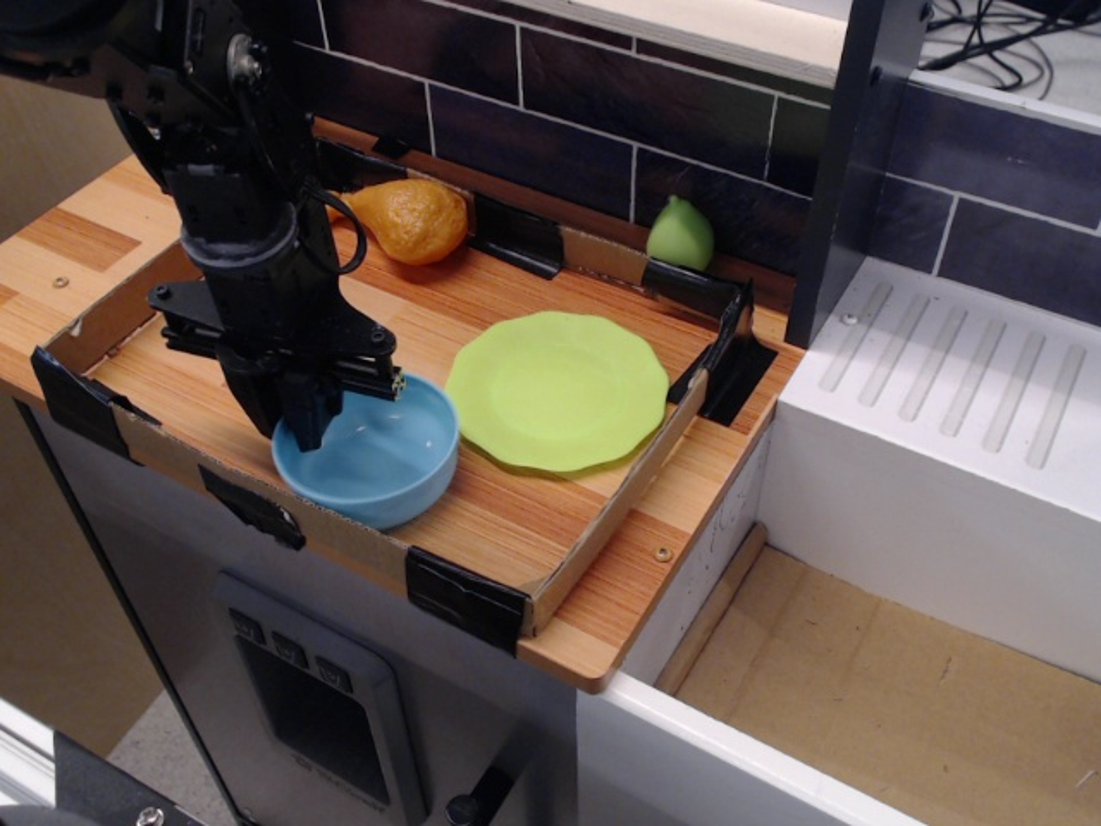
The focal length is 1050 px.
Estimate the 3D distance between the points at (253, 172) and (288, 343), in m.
0.074
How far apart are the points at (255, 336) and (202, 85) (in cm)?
11.7
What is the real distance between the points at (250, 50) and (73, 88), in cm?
5.2
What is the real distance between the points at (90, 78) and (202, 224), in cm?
7.5
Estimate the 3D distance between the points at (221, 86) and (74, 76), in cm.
4.1
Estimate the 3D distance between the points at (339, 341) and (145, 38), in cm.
13.9
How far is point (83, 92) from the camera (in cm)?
29.3
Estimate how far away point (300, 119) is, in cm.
35.4
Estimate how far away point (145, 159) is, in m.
0.335
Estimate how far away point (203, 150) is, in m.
0.336
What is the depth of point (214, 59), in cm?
30.0
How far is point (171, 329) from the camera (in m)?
0.421
